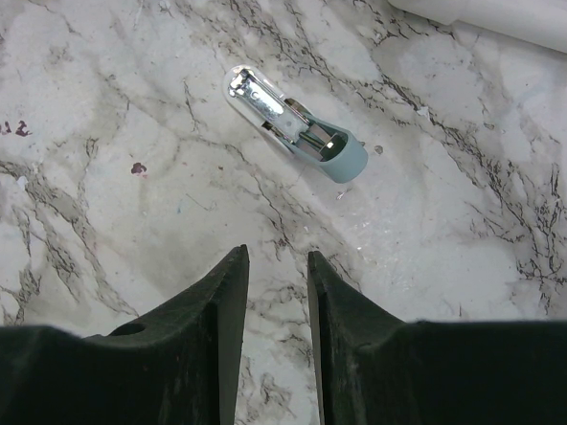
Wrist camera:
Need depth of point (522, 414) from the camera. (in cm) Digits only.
2.9
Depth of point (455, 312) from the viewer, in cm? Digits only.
24.6
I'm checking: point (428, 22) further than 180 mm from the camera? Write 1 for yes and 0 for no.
1
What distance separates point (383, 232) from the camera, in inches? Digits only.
9.6
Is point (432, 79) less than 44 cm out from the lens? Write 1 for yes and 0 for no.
1
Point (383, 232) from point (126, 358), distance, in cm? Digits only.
21.5
